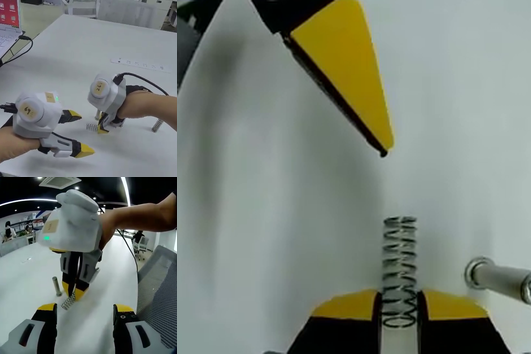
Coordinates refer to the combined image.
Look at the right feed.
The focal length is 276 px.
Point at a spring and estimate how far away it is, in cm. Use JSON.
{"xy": [400, 262], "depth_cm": 12.2}
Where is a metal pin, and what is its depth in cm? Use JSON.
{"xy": [509, 281], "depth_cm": 8.0}
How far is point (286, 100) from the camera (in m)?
0.15
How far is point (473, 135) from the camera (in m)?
0.14
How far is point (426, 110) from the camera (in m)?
0.14
